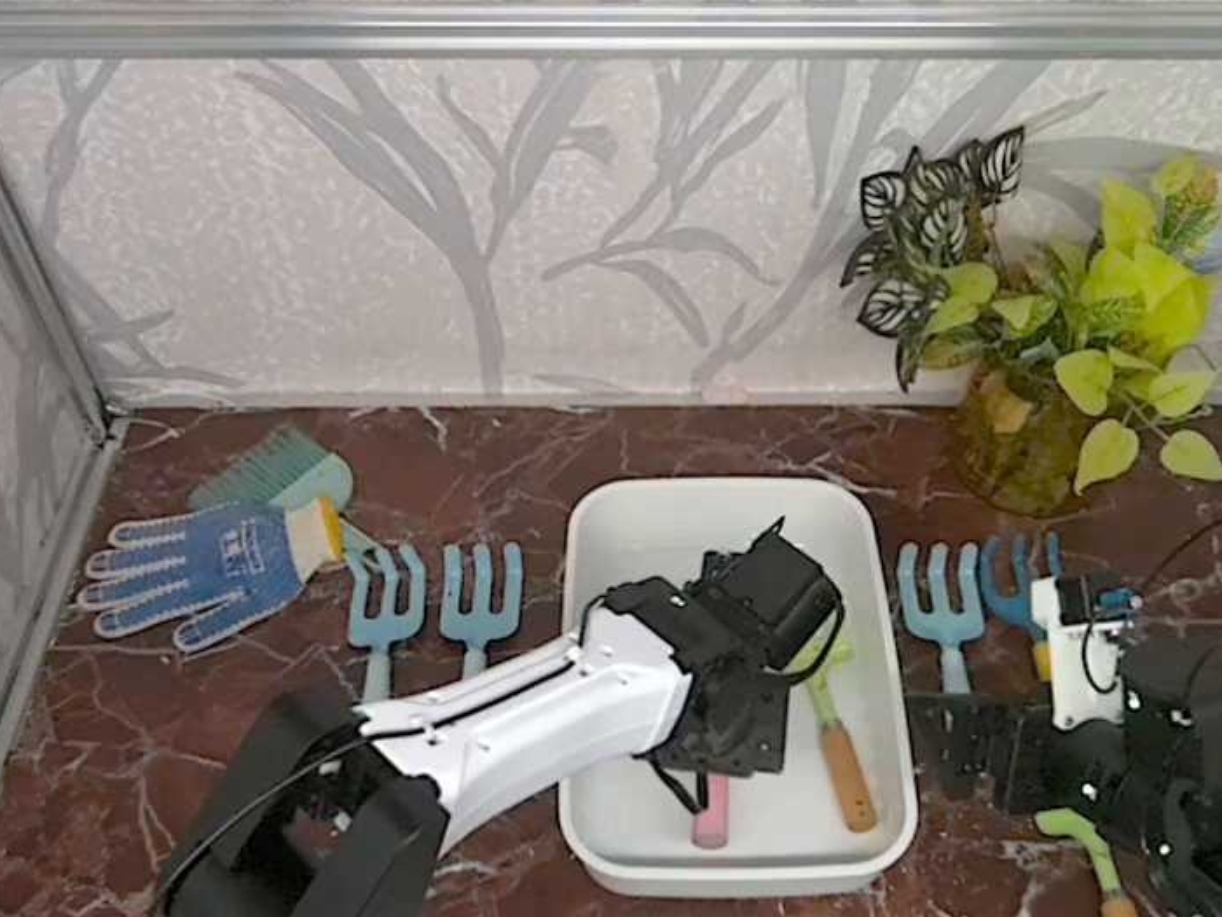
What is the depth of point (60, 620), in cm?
109.5
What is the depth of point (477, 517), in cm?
114.4
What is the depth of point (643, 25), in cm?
96.9
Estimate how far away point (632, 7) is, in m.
0.96
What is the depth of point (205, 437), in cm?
120.3
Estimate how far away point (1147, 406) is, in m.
0.96
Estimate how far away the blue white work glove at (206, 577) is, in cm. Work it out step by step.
True span ≈ 21.1 cm
Endpoints: (83, 586), (330, 568)
Span in pixels = √((330 − 83)² + (586 − 568)²) = 248 px
Focal length ≈ 1290 px
Distance = focal length × true span ÷ span in pixels = 1290 × 21.1 ÷ 248 = 109.8 cm
